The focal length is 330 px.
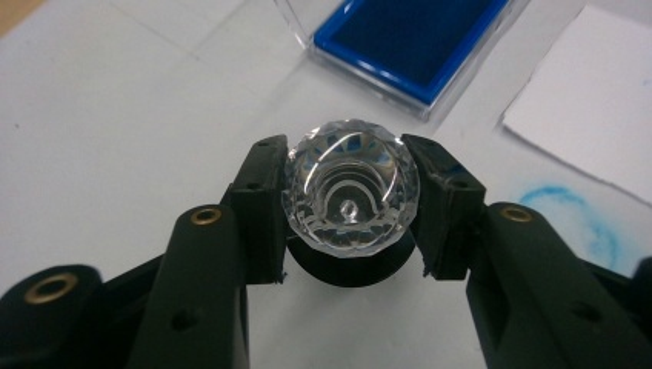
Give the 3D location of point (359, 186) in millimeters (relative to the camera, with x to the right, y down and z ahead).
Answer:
(9, 0, 92)

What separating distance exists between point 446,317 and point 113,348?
0.14m

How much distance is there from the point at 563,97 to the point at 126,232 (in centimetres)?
25.5

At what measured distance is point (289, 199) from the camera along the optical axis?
91mm

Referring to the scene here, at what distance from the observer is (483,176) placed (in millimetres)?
174

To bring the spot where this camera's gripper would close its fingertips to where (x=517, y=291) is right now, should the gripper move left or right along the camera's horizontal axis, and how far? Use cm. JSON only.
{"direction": "right", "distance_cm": 3.0}

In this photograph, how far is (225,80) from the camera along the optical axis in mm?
217

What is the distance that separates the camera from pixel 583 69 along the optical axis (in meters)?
0.19

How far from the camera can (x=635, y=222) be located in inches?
6.23

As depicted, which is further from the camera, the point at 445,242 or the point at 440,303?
the point at 440,303

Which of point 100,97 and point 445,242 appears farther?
point 100,97

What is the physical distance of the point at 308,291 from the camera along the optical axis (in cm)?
16.4

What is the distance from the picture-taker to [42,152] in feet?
0.70

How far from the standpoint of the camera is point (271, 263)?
0.08 m

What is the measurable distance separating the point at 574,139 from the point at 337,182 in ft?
0.51

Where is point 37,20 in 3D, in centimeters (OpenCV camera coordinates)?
(-22.7, -12.9, 26.1)

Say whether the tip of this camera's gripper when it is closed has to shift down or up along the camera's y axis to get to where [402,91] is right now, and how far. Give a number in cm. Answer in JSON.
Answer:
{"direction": "up", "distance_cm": 4.7}

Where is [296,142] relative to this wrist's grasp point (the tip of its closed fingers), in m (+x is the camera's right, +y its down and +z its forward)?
(-0.022, -0.020, 0.087)

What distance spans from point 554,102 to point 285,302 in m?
0.18

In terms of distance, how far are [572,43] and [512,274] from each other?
7.92 inches

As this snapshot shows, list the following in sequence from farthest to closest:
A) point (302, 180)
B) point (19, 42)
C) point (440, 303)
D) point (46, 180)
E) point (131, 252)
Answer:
point (19, 42) > point (46, 180) > point (131, 252) > point (440, 303) > point (302, 180)

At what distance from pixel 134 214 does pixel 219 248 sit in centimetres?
15.1

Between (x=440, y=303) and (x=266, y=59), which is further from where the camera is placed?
(x=266, y=59)

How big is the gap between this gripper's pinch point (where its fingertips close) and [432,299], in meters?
0.09

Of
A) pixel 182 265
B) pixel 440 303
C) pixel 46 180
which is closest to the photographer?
pixel 182 265

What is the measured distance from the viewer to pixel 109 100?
0.22m

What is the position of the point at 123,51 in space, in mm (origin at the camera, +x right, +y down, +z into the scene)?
(-146, -96, 238)
